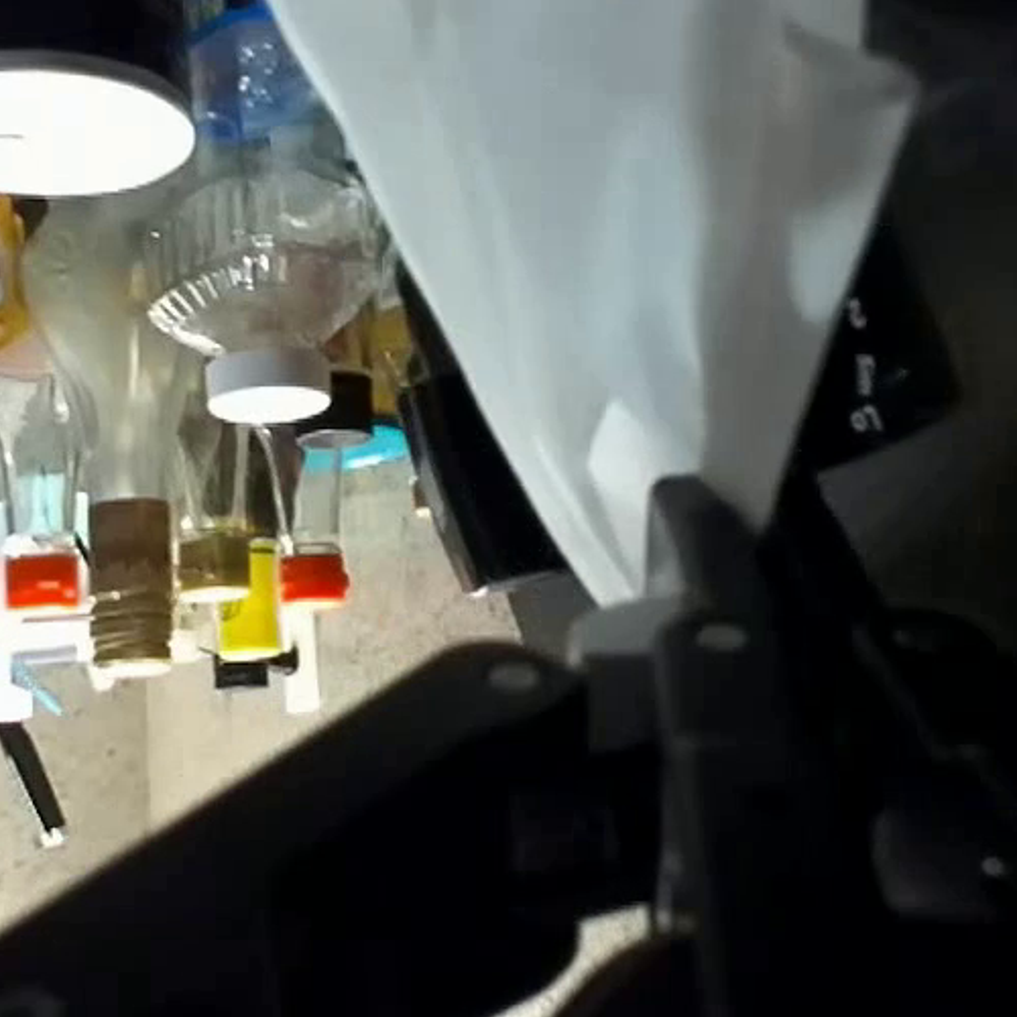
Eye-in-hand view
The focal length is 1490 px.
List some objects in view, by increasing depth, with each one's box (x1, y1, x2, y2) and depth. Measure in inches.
clear plastic bottle: [148, 116, 388, 425]; 18.8 in
clear plastic bottle: [24, 189, 191, 679]; 22.3 in
glass bottle with red cap: [273, 368, 374, 608]; 26.7 in

